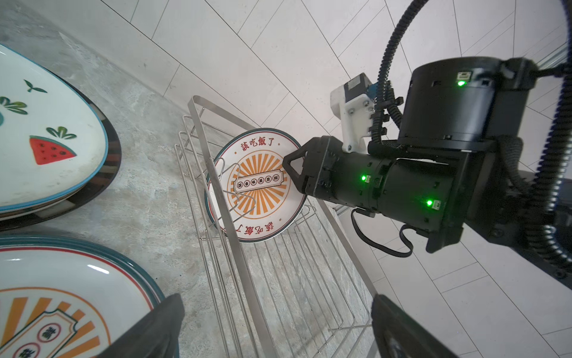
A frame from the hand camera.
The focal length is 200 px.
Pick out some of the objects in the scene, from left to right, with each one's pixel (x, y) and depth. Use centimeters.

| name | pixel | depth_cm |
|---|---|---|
| dark brown striped plate | [71, 206] | 19.2 |
| metal wire dish rack | [304, 290] | 40.9 |

